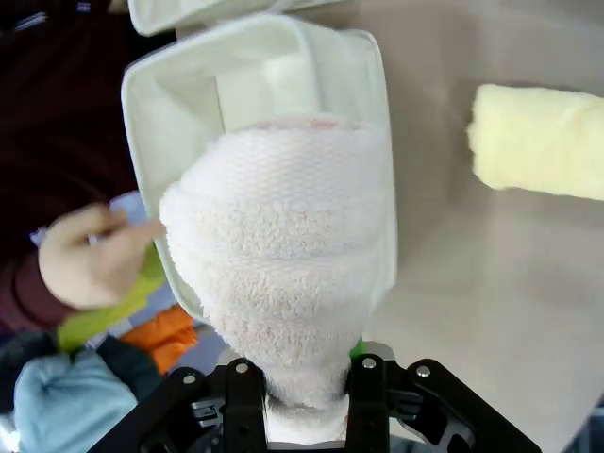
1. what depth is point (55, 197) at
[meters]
roughly 0.46 meters
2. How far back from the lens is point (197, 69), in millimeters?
roughly 329 millimeters
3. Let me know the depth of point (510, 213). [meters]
roughly 0.28 meters
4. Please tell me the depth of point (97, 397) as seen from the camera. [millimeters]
roughly 1082 millimeters
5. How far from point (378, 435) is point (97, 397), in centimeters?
roughly 144 centimeters
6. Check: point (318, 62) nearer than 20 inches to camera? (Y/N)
Y
